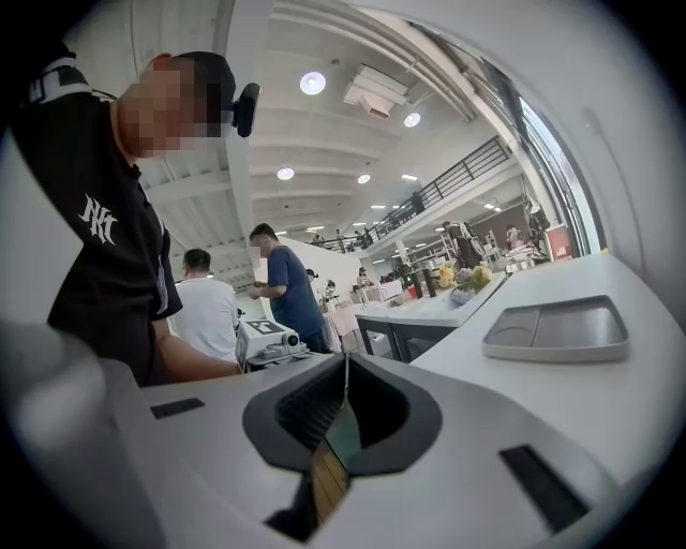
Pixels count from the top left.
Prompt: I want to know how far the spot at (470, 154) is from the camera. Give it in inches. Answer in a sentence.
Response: In this image, the depth of the spot at (470, 154) is roughly 133.1in.

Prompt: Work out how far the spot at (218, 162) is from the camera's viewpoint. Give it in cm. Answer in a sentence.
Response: Relative to the camera, the spot at (218, 162) sits at a depth of 127.2cm.

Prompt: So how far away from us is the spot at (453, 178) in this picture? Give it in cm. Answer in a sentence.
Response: Along the camera's viewing axis, the spot at (453, 178) is 406.7cm out.

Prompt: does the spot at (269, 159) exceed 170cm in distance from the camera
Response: Yes

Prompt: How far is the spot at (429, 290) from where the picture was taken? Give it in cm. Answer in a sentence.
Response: Seen from the camera, the spot at (429, 290) lies at a depth of 95.1cm.

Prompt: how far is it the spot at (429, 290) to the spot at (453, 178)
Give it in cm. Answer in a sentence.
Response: The 3D distance between the spot at (429, 290) and the spot at (453, 178) comes to 524.6cm.

